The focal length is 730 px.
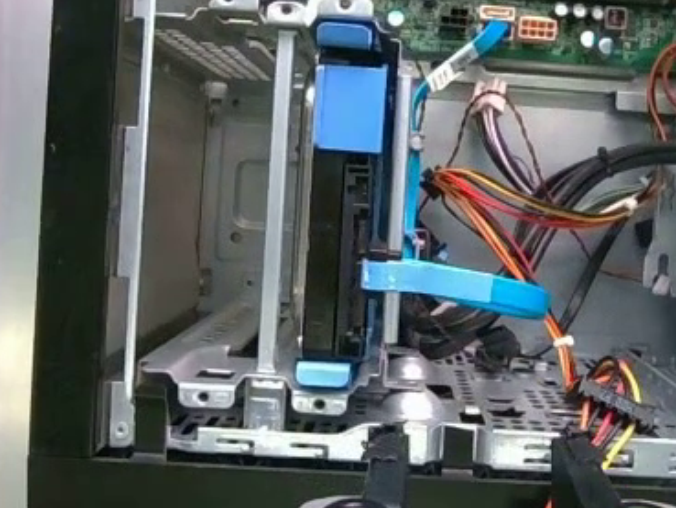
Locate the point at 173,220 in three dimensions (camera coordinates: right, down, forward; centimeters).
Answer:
(-7.2, -1.5, 33.1)

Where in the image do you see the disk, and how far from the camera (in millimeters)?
[339, 228], 231 millimeters

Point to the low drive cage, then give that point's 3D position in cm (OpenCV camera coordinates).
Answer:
[207, 356], at (-4.4, 3.5, 26.1)

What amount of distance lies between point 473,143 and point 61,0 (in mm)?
216

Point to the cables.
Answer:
[574,200]

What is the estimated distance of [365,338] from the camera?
0.772ft

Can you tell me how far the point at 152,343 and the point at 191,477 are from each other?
0.09m

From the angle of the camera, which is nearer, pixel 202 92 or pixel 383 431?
pixel 383 431

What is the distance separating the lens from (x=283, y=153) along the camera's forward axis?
229 millimetres

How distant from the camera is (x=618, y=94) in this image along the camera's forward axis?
0.35 metres

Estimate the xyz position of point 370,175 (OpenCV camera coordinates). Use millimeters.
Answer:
(11, -25, 229)

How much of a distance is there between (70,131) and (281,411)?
4.10 inches

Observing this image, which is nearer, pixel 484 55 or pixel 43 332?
pixel 43 332

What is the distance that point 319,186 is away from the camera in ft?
0.75

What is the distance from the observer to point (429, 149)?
36.8 cm

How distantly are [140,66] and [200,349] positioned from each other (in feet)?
0.34

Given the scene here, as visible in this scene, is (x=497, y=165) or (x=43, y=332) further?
(x=497, y=165)

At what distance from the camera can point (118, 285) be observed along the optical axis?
225 millimetres

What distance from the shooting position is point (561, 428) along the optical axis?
0.22 metres

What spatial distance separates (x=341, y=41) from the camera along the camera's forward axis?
0.712ft
